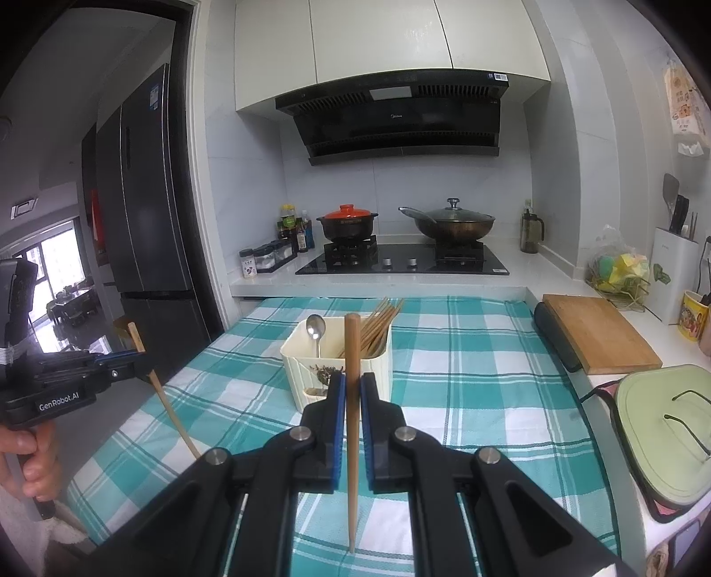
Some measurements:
**Question:** What's the depth of the spot at pixel column 133, row 284 in this frame?
**Answer:** 113 cm

**Question:** Estimate how far from the lens the spot at pixel column 190, row 438 is.
**Answer:** 38 cm

**Question:** what is distance of the spot at pixel column 180, row 469 to the camera
**Answer:** 31 cm

**Question:** What's the depth of the spot at pixel column 295, row 366 in this frame?
**Answer:** 39 cm

**Question:** Let me know the depth of the spot at pixel column 320, row 179.
**Answer:** 128 cm

